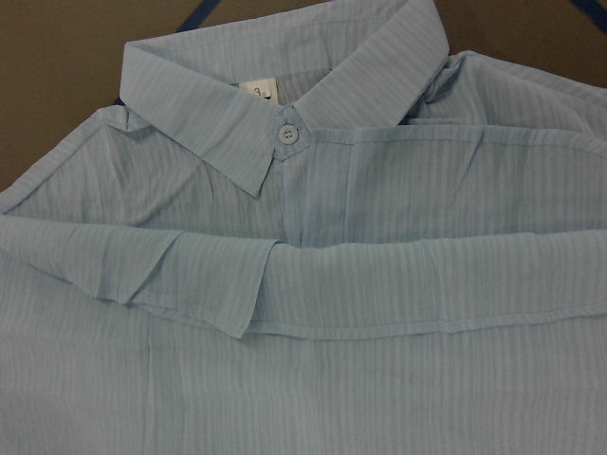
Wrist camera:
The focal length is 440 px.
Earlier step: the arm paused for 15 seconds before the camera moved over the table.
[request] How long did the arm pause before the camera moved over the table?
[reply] The arm paused for 15 seconds.
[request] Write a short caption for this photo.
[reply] A light blue striped garment lies partly folded on a brown surface.
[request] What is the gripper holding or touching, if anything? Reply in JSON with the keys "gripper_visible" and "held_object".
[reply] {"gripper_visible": false, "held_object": null}
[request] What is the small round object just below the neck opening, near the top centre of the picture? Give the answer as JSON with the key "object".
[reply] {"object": "button"}
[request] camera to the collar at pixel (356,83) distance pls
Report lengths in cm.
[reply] 27.9 centimeters
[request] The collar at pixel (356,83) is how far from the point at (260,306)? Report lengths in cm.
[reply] 15.9 centimeters
